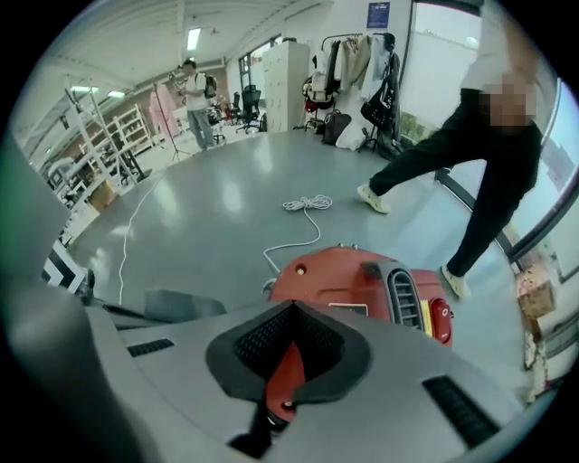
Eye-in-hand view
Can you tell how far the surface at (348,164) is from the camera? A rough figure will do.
122cm

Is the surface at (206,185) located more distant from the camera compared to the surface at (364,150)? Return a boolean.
false

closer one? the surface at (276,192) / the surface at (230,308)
the surface at (230,308)

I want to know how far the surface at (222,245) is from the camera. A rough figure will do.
63cm

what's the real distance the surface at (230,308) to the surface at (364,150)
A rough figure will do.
213cm

